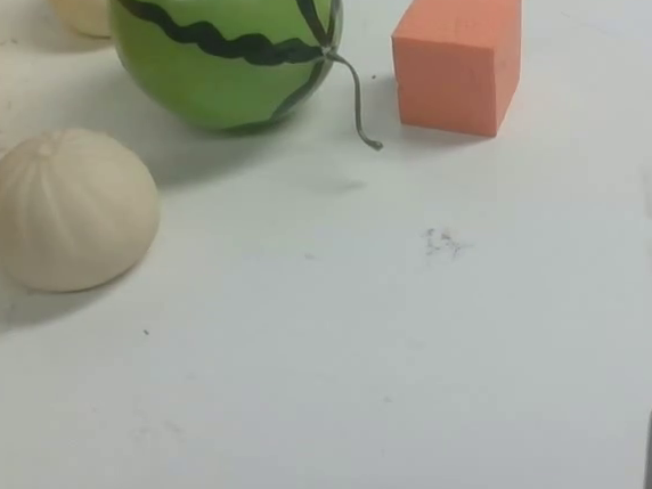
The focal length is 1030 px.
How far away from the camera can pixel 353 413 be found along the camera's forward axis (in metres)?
0.272

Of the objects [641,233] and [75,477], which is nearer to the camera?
[75,477]

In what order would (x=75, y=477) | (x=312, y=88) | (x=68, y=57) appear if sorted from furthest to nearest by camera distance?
(x=68, y=57) → (x=312, y=88) → (x=75, y=477)

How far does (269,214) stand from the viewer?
0.330m

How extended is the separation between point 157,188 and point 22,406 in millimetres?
89

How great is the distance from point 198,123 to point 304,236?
5.9cm

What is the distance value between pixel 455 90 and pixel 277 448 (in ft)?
0.439

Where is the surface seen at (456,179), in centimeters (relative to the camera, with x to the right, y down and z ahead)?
(4.2, -2.1, 32.9)

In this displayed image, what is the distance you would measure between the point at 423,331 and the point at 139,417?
0.080 metres

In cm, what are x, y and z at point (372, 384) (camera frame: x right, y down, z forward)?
(1.2, 3.8, 27.7)

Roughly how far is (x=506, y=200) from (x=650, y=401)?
0.279 feet

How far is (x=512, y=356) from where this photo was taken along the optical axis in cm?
27.6

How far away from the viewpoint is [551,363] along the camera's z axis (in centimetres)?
27.3

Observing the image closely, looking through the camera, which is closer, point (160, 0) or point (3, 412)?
point (3, 412)

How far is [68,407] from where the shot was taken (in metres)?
0.287

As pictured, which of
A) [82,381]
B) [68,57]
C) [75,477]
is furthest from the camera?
[68,57]

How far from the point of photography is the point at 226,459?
267 mm

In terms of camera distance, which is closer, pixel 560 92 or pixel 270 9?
pixel 270 9

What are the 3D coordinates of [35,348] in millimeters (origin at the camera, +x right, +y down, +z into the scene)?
(-83, 30, 304)

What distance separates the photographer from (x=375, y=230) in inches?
12.52

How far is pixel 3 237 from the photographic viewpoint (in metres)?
0.304

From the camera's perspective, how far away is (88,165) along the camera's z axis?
303 mm

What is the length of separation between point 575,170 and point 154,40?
13.7 cm
